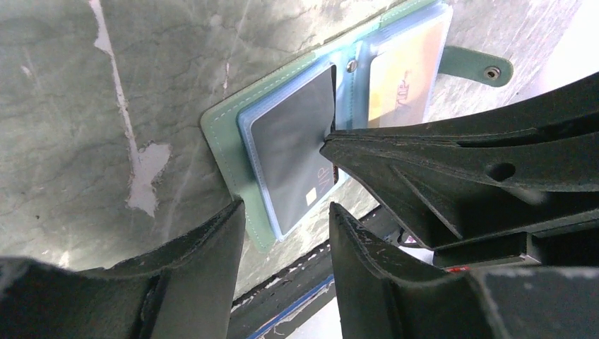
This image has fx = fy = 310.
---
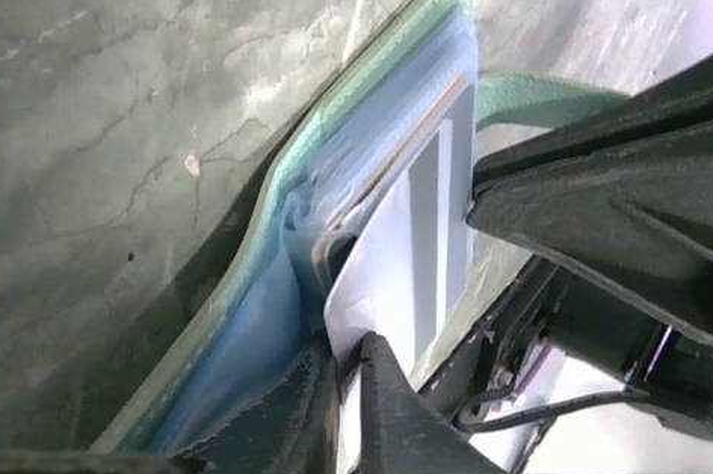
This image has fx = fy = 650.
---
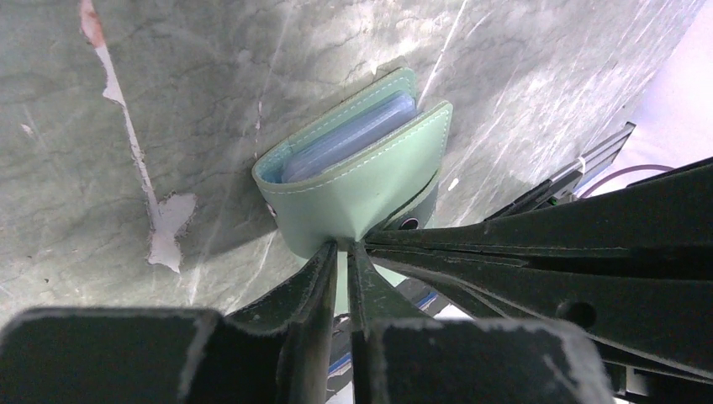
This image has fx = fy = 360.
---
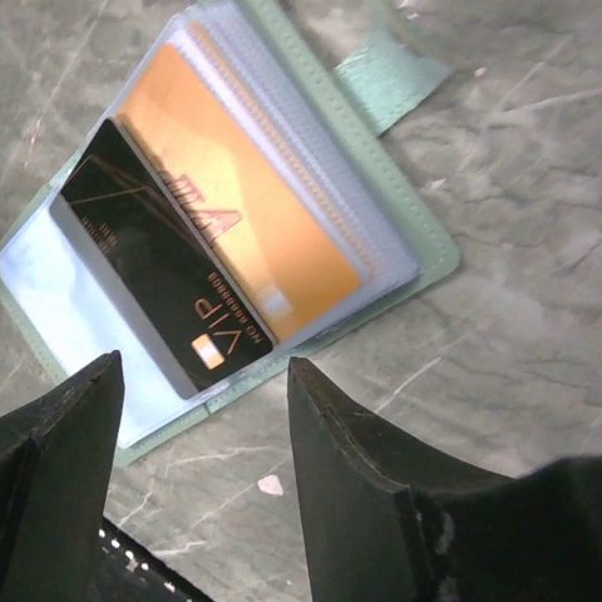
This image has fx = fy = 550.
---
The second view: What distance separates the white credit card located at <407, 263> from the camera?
15.2 centimetres
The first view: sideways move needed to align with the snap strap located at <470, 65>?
right by 11.9 centimetres
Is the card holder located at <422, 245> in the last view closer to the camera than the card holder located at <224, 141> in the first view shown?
no
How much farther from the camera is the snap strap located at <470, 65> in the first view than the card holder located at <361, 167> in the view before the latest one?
7.7 centimetres
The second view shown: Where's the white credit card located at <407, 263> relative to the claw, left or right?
right
